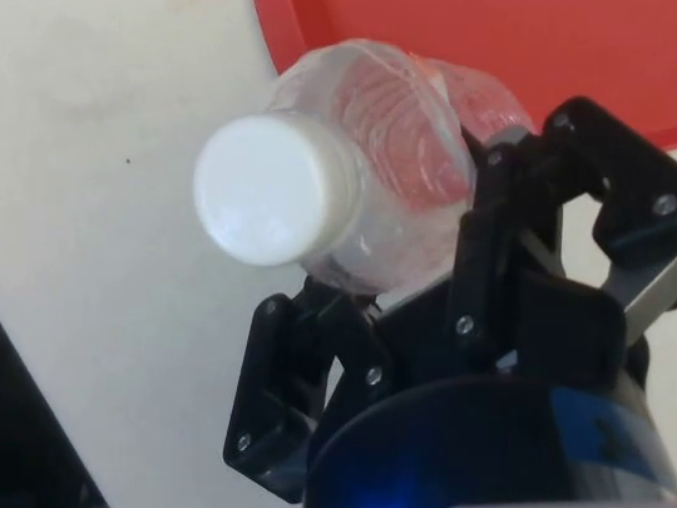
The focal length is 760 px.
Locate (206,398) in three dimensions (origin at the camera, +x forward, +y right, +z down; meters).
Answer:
(0.611, -0.107, 0.116)

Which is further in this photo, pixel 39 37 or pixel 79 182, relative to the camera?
pixel 79 182

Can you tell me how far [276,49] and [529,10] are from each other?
14.9cm

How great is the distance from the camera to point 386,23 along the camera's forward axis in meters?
0.467

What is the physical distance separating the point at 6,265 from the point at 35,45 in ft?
0.568

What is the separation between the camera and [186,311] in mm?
578

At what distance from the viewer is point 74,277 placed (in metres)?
0.579

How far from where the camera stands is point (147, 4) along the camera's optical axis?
1.589 ft

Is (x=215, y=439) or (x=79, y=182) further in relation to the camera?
(x=215, y=439)

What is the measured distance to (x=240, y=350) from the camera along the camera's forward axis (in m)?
0.586

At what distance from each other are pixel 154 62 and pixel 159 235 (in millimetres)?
123

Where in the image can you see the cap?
[275,191]

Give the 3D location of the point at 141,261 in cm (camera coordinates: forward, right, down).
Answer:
(56.5, -14.7, 0.6)

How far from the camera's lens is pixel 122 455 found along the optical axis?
2.134 feet

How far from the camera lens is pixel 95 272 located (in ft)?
1.886

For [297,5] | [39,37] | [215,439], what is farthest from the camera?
[215,439]

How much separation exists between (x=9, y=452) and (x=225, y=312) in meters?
1.122

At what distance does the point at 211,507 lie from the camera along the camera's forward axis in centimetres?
66.0
